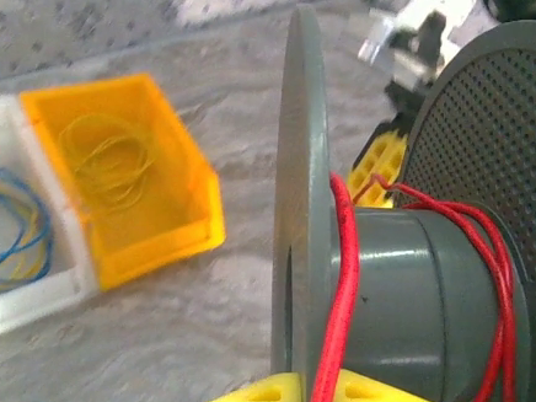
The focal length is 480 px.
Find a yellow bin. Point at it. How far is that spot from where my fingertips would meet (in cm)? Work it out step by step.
Where the fingertips would meet: pixel (309, 396), depth ≈ 9.3 cm
Yellow bin: pixel (141, 186), depth ≈ 49.0 cm
Forward = object depth − fingertip depth = 49.0 − 9.3 = 39.7 cm
Right of the fingertips ≈ -16.4 cm
Down from the fingertips ≈ -6.4 cm
Distance = √(forward² + right² + down²) = √(39.7² + (-16.4)² + (-6.4)²) = 43.4 cm
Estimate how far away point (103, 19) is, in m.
0.565
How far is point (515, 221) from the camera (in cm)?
13.2
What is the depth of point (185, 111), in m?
0.573
